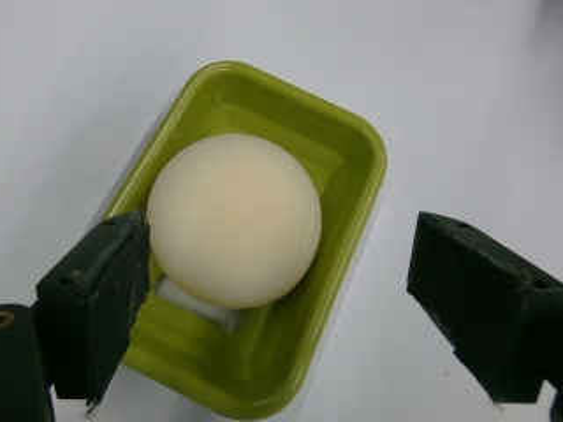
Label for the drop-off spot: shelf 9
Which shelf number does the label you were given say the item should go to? Shelf 9
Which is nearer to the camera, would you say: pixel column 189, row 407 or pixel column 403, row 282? pixel column 189, row 407
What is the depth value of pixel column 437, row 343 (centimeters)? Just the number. 18.4
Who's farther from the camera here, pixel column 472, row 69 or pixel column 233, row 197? pixel column 472, row 69
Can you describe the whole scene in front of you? I'm looking down at a plain white surface with a green rectangular dish on it. A smooth, cream-coloured round object sits in the dish, with a small whitish item partly hidden beneath it. My two dark gripper fingers show at the left and right edges of the view.
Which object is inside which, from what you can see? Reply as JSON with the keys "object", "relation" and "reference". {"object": "pale round object", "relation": "in", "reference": "green rectangular dish"}
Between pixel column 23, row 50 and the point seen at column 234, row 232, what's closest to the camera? point seen at column 234, row 232
